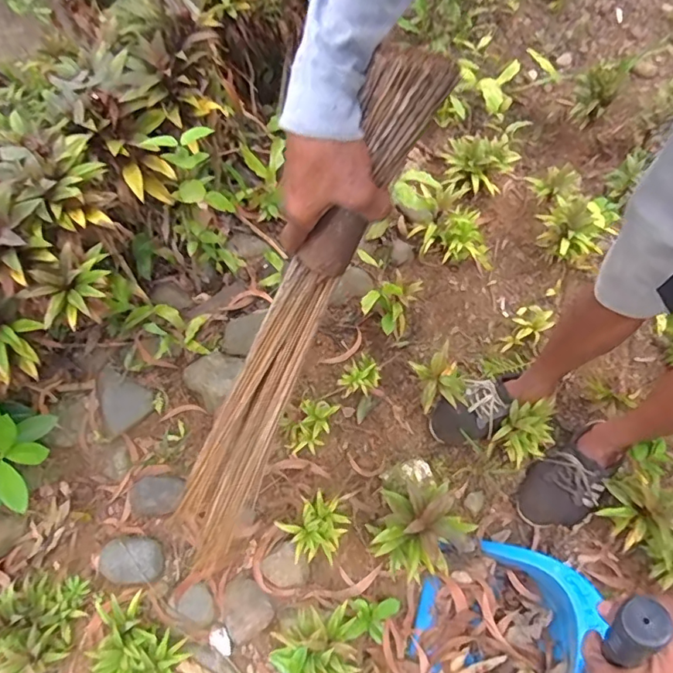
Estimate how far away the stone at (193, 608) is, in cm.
94.7
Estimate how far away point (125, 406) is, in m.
1.076
